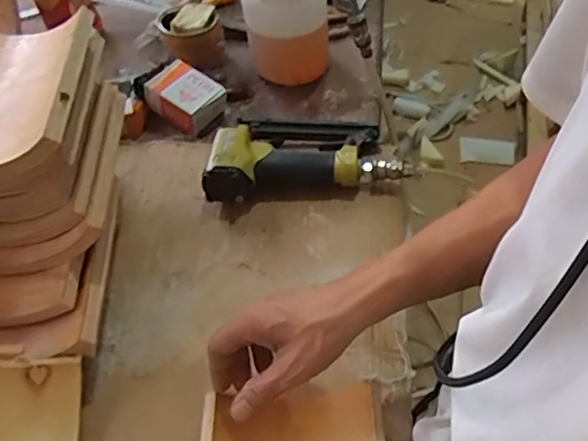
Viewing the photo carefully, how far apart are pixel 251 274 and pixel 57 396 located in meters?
0.199

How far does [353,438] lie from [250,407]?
0.315 feet

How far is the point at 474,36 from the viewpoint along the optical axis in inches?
86.82

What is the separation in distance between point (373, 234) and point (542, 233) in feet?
1.224

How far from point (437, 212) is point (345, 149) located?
1.013 meters

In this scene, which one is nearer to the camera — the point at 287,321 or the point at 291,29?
the point at 287,321

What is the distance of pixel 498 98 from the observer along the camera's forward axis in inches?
73.92

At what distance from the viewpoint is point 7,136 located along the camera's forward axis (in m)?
0.500

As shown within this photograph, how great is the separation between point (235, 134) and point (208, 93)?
11.2cm

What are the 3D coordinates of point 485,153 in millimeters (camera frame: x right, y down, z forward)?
(604, -212, 1729)

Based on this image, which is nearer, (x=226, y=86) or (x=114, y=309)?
(x=114, y=309)

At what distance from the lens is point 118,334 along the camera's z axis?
56.4 cm

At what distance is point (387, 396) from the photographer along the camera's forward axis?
50.7 cm

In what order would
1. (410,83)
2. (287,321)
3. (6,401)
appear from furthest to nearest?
(410,83) > (6,401) > (287,321)

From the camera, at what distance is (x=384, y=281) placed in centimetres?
41.2

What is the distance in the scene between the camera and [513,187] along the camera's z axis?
430mm

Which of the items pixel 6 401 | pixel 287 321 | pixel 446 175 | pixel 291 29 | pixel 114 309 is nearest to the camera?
pixel 287 321

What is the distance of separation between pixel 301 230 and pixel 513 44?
1.705 meters

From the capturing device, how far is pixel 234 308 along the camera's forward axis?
0.568 m

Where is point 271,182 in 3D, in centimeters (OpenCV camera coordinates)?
(-2.1, -4.1, 64.8)

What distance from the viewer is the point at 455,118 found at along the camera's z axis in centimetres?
181.0

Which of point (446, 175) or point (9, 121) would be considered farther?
point (446, 175)

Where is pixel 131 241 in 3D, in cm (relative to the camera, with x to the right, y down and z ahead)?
(-17.0, 2.4, 65.1)
